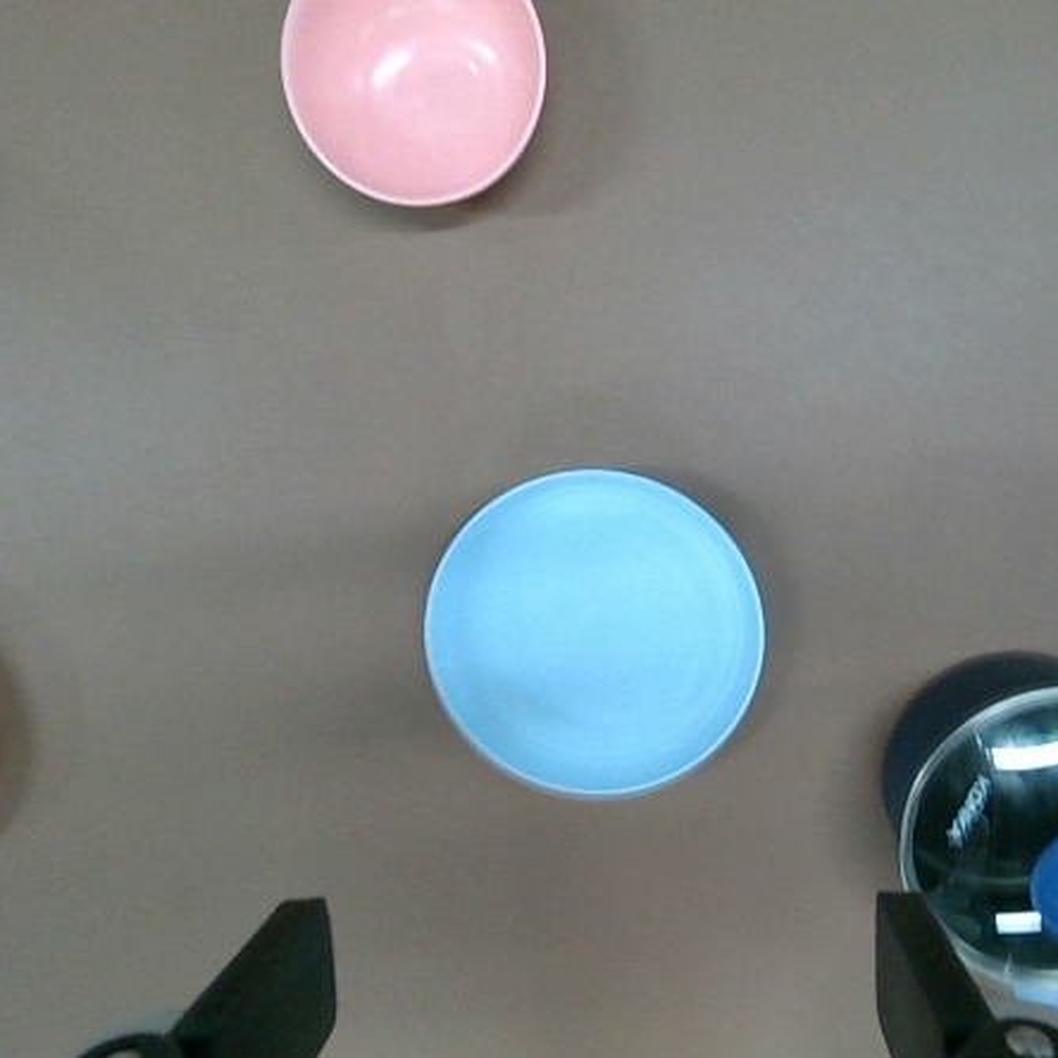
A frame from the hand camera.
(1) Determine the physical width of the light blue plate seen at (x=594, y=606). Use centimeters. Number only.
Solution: 19.8
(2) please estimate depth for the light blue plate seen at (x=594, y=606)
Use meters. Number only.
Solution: 0.559
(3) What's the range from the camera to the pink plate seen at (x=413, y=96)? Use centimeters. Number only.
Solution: 50.6
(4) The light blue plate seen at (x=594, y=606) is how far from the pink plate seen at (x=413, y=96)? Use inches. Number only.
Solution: 12.0
